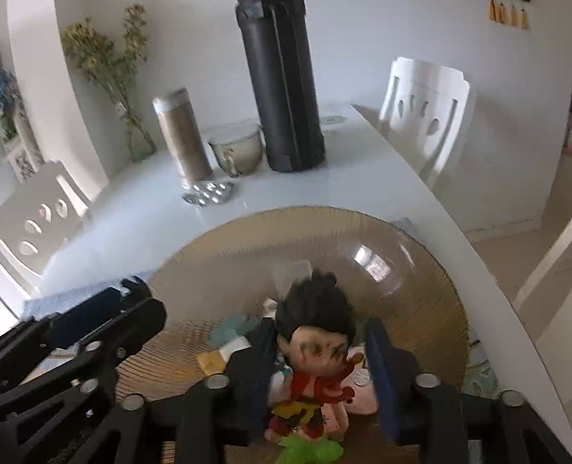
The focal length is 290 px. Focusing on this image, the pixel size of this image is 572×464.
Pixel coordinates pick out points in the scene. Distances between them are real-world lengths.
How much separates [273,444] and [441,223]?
12.64 inches

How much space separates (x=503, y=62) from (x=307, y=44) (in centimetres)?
89.4

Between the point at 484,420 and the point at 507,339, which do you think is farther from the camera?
the point at 507,339

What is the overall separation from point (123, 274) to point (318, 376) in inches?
14.83

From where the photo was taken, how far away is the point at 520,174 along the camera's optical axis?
1.00 m

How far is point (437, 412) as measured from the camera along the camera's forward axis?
5.7 cm

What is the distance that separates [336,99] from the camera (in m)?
0.85

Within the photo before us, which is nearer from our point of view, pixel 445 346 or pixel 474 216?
pixel 445 346

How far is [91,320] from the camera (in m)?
0.13

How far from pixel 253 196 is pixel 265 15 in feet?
0.97

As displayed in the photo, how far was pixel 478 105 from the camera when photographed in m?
0.83

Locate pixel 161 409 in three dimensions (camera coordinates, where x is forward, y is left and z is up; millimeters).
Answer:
(71, 40, -53)

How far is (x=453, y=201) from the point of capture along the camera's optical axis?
109.9 centimetres

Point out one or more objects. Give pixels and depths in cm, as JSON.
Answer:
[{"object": "red doll", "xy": [316, 342], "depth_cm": 10.7}, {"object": "plate", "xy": [431, 294], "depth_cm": 18.6}]

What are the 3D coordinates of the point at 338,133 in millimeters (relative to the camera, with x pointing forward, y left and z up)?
(644, -119, 233)

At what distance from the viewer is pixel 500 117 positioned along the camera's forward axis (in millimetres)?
846

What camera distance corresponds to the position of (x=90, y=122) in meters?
0.69

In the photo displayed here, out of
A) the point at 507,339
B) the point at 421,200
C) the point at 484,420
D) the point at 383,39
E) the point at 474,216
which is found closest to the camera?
the point at 484,420
